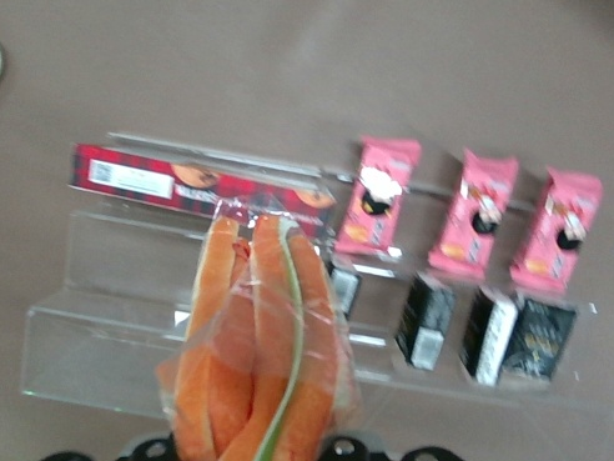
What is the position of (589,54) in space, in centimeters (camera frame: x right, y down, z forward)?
(30.8, -19.2, 53.3)

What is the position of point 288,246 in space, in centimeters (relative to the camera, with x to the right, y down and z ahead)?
(-0.7, 0.6, 18.4)

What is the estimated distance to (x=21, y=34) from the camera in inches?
20.42

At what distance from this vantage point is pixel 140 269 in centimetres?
54.4

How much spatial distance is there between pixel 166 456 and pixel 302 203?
1.103 feet

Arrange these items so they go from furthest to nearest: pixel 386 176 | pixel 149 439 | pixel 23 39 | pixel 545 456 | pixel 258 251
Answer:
pixel 545 456
pixel 23 39
pixel 386 176
pixel 258 251
pixel 149 439

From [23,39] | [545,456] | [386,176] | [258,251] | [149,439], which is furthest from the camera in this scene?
[545,456]

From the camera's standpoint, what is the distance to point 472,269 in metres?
0.499

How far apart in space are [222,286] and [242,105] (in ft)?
1.297

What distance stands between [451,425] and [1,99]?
643 millimetres

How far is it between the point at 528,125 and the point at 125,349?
0.523m

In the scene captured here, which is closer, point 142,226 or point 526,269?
point 526,269

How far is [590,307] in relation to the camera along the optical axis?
56.6 centimetres

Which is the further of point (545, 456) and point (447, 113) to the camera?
point (545, 456)

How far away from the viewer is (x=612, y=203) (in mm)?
552

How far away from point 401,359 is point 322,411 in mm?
345

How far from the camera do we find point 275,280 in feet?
0.546

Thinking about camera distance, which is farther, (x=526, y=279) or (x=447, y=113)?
(x=447, y=113)

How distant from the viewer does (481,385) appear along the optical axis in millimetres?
427

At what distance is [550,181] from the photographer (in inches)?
19.58

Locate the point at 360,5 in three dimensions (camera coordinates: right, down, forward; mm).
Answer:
(57, -242, 522)

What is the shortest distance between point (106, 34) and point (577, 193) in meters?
0.522

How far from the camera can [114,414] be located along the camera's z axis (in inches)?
22.56
